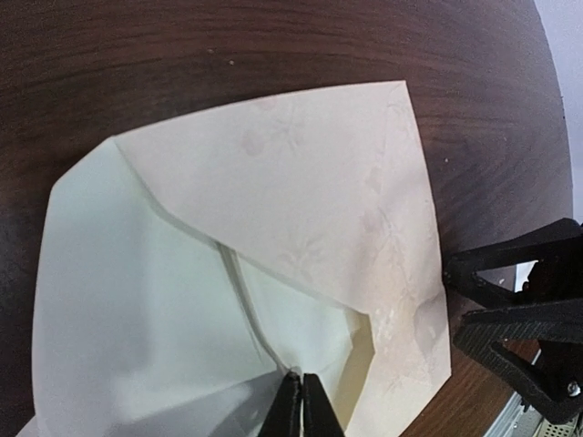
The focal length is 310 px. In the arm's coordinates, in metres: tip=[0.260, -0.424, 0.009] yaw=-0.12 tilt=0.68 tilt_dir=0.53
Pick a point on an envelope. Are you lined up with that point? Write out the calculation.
Envelope: pixel (235, 245)
Going straight down, the gripper lands at: (300, 384)
Gap right in the picture ≈ -0.021 m
Gap up in the picture ≈ 0.049 m
Picture right, in the arm's axes = (cos(yaw), sin(yaw)) = (cos(-0.12), sin(-0.12)) = (0.993, -0.120)
Picture up, in the arm's axes = (-sin(yaw), cos(yaw)) = (0.120, 0.993)
Move = gap right × picture right + gap up × picture up = -0.021 × (0.993, -0.120) + 0.049 × (0.120, 0.993) = (-0.015, 0.051) m
Target = tip + move = (0.260, -0.424) + (-0.015, 0.051) = (0.245, -0.373) m
Length of the move = √((-0.015)² + 0.051²) = 0.053 m
Lined up (within 0.02 m)? 0.053 ≥ 0.02, so no
